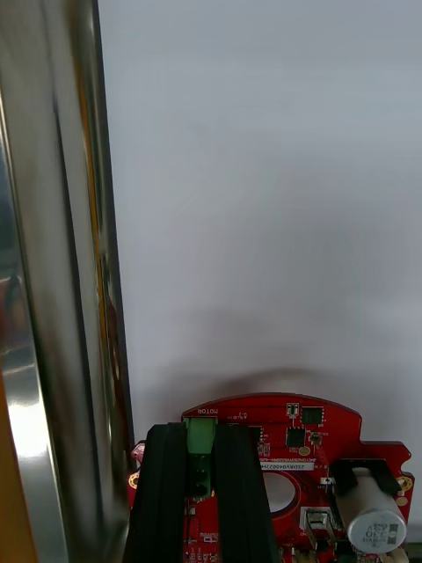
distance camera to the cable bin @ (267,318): Not visible.
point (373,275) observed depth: 116mm.
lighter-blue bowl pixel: Not in view.
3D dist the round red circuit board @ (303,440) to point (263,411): 17mm.
